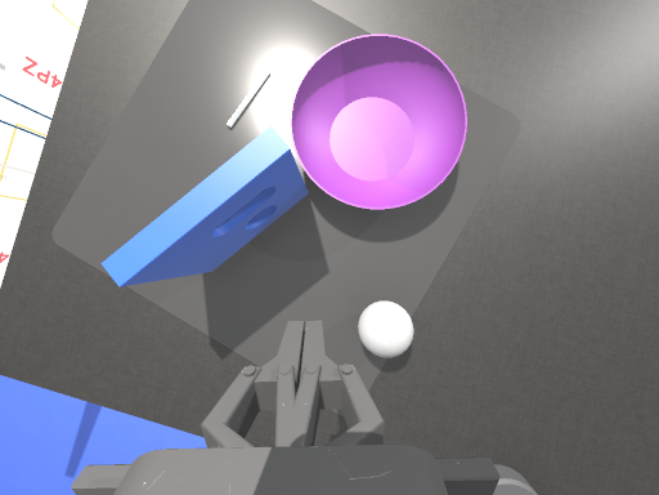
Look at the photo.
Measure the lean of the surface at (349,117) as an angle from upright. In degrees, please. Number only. 90
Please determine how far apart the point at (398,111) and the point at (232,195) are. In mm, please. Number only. 227
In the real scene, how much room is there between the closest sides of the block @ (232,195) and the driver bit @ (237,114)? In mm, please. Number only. 97
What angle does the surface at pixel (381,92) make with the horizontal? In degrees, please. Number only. 29
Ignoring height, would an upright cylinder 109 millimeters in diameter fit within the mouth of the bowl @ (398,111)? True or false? True
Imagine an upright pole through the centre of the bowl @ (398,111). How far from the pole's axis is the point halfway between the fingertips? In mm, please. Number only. 187
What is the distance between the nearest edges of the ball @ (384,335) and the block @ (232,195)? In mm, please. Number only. 140
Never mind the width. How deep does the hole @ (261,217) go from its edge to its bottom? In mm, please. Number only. 10
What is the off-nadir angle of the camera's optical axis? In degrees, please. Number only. 1
